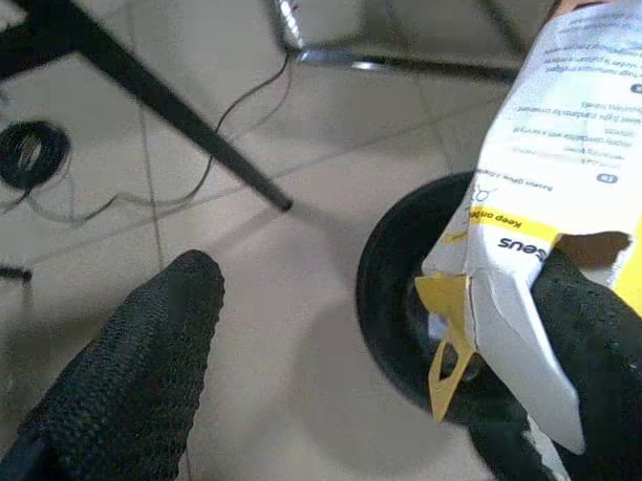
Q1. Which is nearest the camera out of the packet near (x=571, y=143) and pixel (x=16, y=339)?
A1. packet near (x=571, y=143)

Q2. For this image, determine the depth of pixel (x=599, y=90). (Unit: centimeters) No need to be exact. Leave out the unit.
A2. 10

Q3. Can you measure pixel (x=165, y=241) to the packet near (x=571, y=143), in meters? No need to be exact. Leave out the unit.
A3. 0.80

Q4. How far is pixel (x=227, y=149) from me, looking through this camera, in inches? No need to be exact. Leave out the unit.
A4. 21

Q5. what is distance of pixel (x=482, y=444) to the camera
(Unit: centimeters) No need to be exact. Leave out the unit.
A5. 60

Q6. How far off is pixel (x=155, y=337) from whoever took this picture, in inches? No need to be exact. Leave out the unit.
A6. 3

